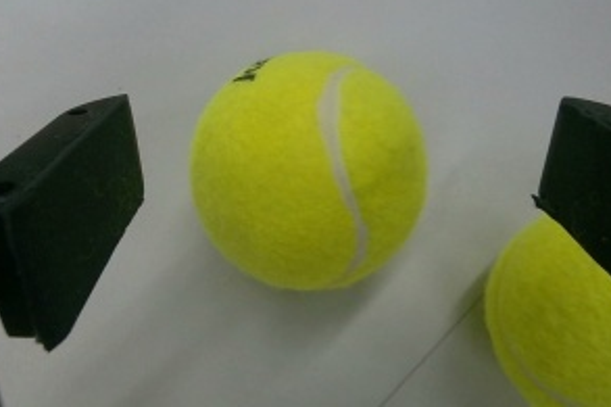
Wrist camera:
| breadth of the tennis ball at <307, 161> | 5.9 cm |
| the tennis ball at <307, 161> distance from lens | 9.8 cm |
